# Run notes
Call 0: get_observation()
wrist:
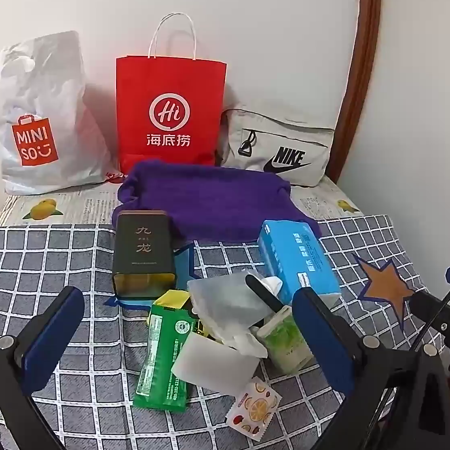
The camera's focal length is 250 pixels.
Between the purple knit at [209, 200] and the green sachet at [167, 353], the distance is 340 millimetres.
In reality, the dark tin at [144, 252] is 78 millimetres wide.
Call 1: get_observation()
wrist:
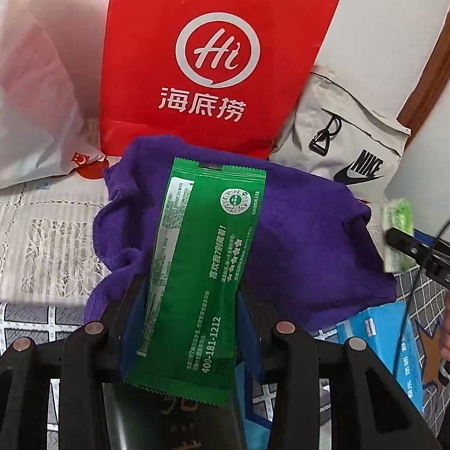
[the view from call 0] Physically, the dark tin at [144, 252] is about 132 millimetres in length.
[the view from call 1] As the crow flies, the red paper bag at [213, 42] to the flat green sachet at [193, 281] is 220 millimetres.
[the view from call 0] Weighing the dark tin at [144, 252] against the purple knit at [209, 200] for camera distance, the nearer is the dark tin.
